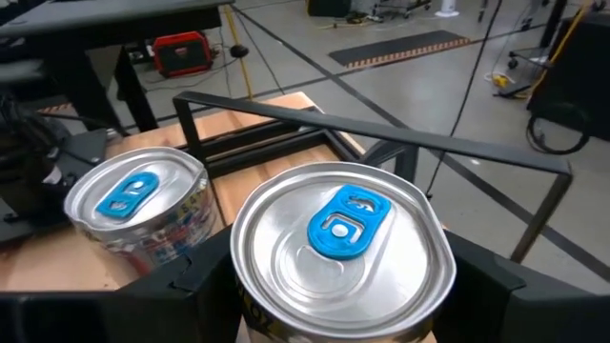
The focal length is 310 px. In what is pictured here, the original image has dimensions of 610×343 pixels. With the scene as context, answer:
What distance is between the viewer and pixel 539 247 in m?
1.239

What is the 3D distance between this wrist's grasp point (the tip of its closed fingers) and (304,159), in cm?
31.8

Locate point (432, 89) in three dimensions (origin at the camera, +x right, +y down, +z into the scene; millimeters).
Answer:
(1018, -662, 2415)

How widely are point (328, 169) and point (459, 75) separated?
114.00 inches

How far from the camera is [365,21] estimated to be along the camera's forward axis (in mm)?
3957

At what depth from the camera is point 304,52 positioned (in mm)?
3219

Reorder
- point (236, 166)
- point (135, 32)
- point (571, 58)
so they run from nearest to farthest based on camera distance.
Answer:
1. point (236, 166)
2. point (135, 32)
3. point (571, 58)

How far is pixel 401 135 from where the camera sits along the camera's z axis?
0.140 meters

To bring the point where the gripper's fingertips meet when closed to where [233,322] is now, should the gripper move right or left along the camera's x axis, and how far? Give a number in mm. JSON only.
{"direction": "left", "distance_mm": 29}

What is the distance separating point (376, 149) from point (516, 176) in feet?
5.145

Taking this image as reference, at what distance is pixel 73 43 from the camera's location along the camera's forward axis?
61.2cm

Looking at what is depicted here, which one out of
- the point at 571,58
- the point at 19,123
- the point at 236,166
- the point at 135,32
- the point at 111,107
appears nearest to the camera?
the point at 19,123

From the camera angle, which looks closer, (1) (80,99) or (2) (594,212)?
(1) (80,99)

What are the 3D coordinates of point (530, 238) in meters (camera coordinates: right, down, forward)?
(0.103, 0.030, 0.138)

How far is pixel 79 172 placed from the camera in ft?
1.301

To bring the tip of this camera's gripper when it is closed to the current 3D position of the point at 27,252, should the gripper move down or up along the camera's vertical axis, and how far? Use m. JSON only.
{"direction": "down", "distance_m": 0.069}

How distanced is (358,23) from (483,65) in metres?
1.807

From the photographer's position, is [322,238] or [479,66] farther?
[479,66]

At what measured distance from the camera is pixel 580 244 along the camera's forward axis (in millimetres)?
1235

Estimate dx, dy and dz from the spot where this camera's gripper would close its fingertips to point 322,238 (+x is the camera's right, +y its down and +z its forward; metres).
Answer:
(-0.005, -0.001, -0.026)

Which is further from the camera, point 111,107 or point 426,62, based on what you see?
point 426,62

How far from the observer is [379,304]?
72 millimetres

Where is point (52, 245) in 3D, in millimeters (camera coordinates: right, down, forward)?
(-278, 80, 339)

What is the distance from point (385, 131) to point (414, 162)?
28.2 centimetres

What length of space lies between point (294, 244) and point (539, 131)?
224.9cm

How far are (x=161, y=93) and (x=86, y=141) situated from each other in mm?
2493

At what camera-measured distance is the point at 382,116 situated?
2135mm
